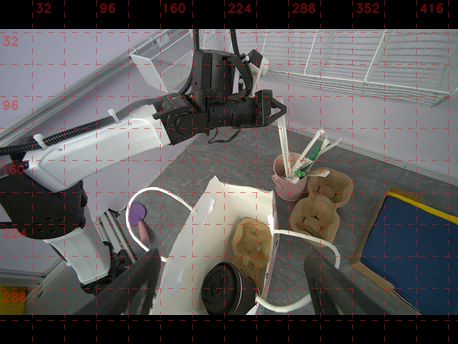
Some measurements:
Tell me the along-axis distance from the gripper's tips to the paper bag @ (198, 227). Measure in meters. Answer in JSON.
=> {"estimate_m": 0.154}
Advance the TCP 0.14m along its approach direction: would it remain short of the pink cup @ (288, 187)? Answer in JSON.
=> {"estimate": true}
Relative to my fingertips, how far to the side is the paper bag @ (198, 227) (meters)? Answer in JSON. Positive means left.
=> {"left_m": 0.058}
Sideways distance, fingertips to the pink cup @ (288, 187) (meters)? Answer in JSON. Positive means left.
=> {"left_m": -0.168}
